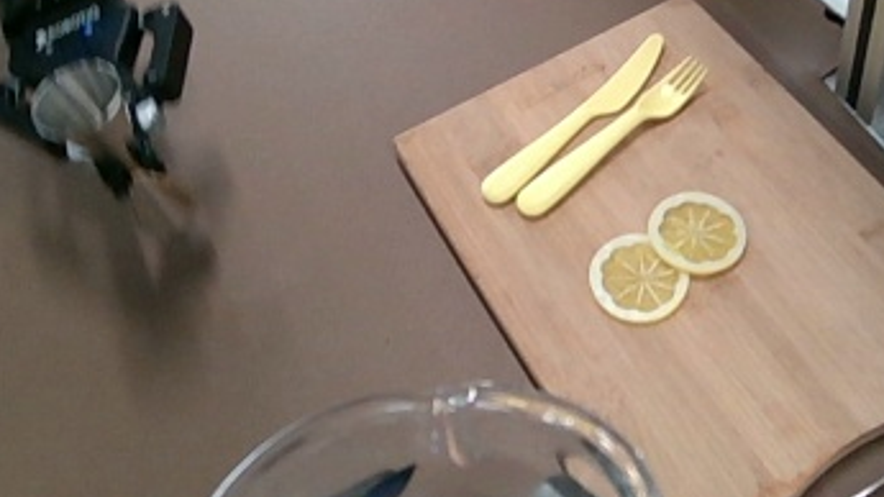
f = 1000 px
the wooden cutting board real width: 23.9 cm
